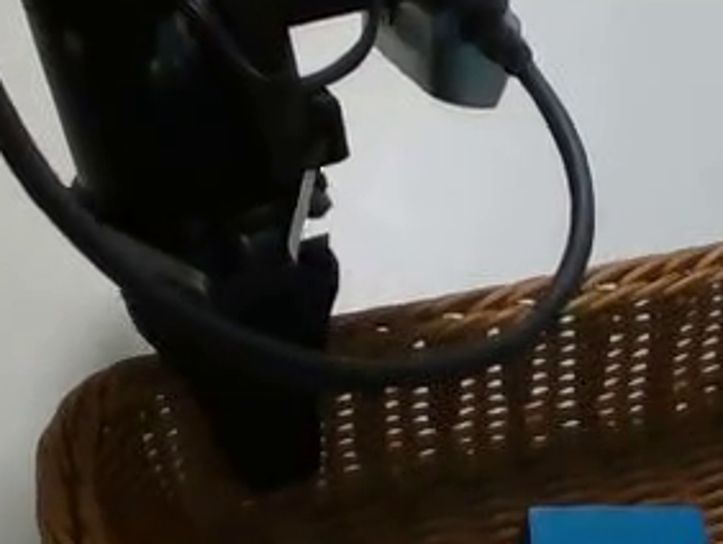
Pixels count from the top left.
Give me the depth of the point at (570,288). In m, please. 0.448 m
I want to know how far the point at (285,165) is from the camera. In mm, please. 394 mm
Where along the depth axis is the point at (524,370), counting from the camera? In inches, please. 18.9 in
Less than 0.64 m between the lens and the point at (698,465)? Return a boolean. true
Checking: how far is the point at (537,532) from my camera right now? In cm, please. 42.5 cm
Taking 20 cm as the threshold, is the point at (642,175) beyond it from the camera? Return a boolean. true
